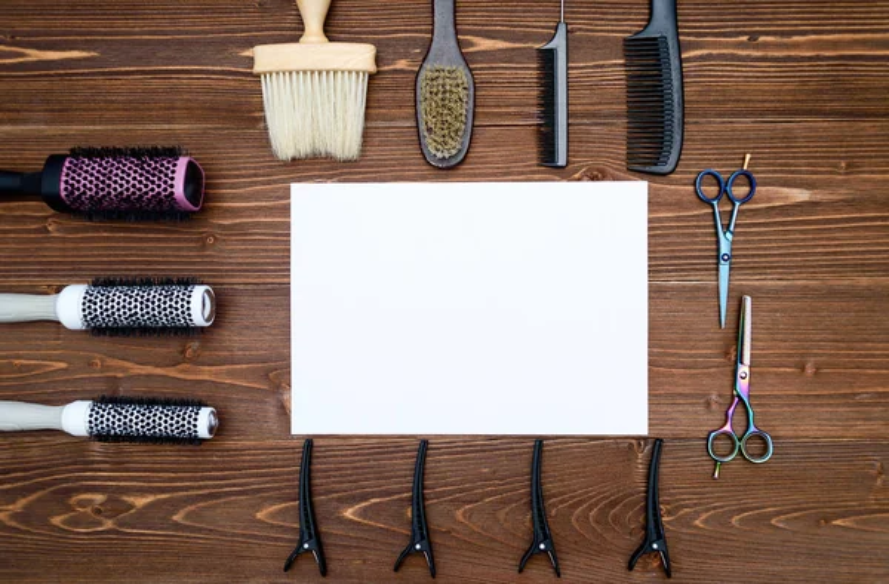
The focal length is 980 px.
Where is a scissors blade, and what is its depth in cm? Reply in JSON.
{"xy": [746, 331], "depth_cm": 81.1}
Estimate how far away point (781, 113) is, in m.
0.824
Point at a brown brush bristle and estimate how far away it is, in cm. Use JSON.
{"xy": [443, 108], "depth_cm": 81.4}
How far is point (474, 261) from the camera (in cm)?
82.8
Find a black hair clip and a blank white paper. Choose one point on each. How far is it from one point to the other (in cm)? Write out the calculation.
Black hair clip: at (307, 518), depth: about 81.5 cm
Blank white paper: at (468, 307), depth: about 82.9 cm
Difference in the image plane: about 22.0 cm
Depth difference = 82.9 - 81.5 = 1.4 cm
Total distance = sqrt(difference in the image plane^2 + depth difference^2) = sqrt(22.0^2 + 1.4^2) = 22.0 cm
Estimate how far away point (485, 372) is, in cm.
82.9
